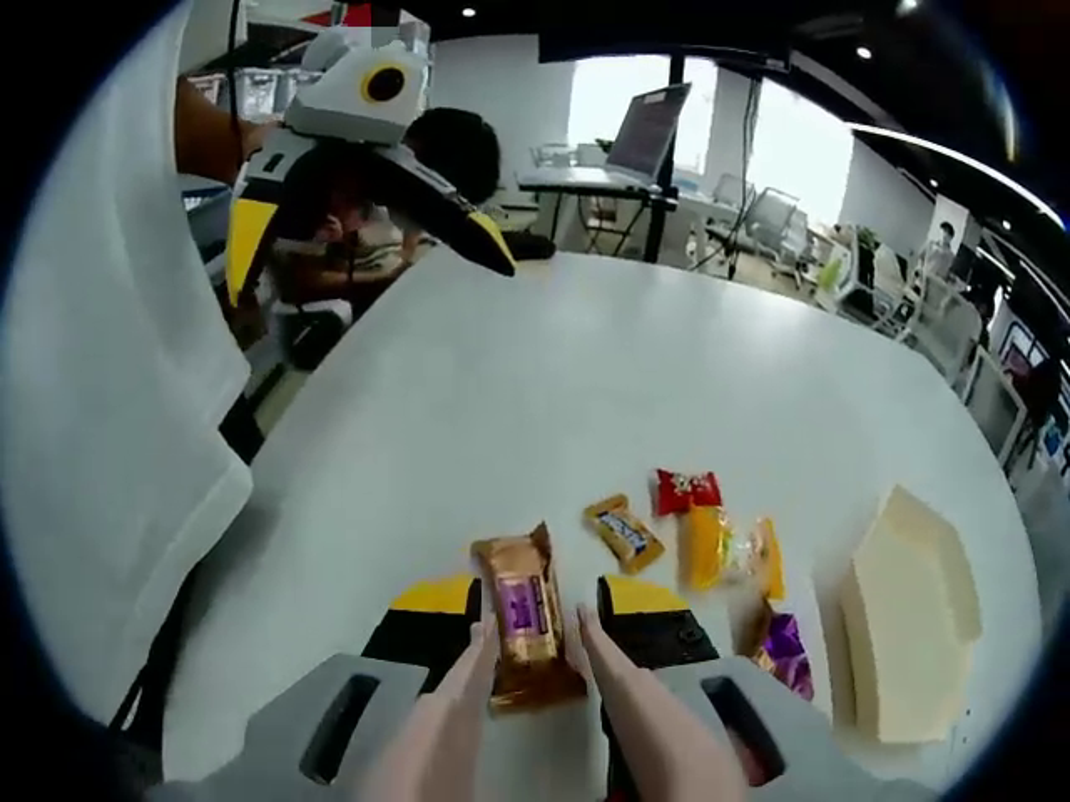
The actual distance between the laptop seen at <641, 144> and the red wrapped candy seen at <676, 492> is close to 725 millimetres.
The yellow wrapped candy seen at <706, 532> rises 21 millimetres from the work surface.
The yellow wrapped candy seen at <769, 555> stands 16 millimetres high.
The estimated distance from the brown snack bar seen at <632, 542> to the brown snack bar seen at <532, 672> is 82 millimetres.
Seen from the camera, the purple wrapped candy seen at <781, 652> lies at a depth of 108 millimetres.
